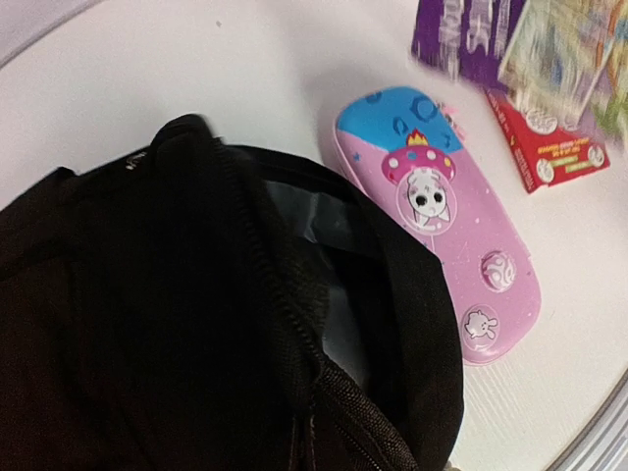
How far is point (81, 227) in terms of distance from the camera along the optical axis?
17.1 cm

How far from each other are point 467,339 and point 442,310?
6.5 cm

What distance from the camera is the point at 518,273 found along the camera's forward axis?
21.0 cm

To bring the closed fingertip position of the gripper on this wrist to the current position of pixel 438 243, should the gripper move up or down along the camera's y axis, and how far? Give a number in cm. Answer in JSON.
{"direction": "up", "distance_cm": 4.2}

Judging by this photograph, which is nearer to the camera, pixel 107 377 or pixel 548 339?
pixel 107 377

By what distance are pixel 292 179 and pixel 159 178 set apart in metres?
0.078

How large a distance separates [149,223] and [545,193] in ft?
1.119

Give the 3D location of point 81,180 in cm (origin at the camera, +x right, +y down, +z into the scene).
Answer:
(-14.2, -3.1, 17.8)

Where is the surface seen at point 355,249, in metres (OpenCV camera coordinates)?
(0.026, 0.010, 0.172)

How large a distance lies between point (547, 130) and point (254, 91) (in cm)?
29.0

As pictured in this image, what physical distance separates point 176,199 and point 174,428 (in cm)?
12.7

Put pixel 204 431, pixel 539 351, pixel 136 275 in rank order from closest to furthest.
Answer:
1. pixel 204 431
2. pixel 136 275
3. pixel 539 351

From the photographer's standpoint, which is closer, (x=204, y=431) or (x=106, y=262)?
(x=204, y=431)

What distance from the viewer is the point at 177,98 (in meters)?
0.264

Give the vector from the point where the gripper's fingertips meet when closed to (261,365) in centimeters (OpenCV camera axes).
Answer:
(-2.2, 1.4, 5.9)

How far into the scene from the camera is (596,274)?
260 millimetres

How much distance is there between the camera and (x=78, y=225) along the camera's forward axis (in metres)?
0.171

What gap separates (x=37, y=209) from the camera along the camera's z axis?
0.170 metres

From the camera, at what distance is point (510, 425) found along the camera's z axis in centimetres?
22.4

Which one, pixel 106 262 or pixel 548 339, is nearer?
pixel 106 262

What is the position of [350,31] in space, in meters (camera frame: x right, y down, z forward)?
(0.045, -0.198, 0.293)

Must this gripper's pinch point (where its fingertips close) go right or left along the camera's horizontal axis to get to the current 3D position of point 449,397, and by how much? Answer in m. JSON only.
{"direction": "right", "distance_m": 0.071}

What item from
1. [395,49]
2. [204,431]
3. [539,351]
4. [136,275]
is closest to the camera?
[204,431]

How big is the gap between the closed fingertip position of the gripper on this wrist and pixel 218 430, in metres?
0.086

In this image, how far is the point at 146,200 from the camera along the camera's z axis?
177 millimetres

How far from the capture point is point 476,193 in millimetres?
223

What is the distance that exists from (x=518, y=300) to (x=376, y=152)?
0.489 ft
